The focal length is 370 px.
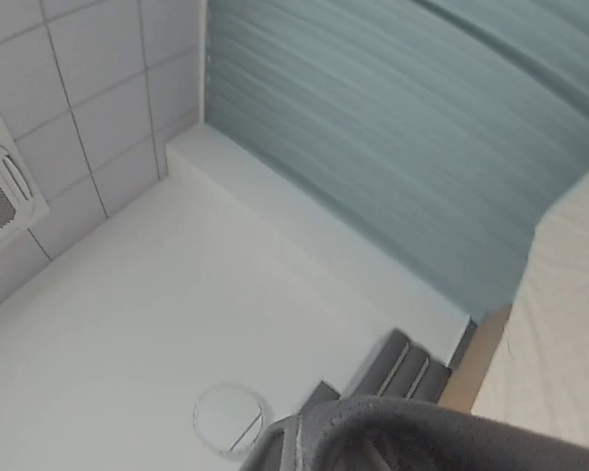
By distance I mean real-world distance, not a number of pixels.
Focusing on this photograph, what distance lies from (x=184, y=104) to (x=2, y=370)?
2571 mm

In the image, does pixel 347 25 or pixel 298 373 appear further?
pixel 298 373

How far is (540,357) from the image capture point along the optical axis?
2.874 ft

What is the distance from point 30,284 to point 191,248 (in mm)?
1369

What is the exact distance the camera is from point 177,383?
2494mm

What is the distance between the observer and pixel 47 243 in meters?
2.632

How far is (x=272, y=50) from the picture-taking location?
2.364 metres

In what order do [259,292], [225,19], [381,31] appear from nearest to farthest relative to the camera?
[381,31]
[225,19]
[259,292]

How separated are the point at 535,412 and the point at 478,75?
1556 mm

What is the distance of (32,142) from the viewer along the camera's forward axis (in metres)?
2.015

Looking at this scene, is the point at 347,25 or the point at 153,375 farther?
the point at 153,375

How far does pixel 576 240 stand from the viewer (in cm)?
108.8

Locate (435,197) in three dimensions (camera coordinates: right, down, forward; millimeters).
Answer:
(902, -240, 2301)

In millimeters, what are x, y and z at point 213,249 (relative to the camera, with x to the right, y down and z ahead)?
(-674, 119, 3082)

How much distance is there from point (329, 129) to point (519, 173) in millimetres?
1262

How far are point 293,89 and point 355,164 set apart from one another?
676 millimetres

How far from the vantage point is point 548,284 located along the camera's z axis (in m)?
1.105

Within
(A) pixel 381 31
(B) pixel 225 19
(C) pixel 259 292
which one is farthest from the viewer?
(C) pixel 259 292

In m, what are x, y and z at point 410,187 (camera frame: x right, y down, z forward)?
(0.759, -0.313, 2.384)

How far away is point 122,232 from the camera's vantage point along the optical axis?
119.71 inches

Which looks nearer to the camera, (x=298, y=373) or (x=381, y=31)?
(x=381, y=31)

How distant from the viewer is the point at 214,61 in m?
2.776

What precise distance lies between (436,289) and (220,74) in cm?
240.9
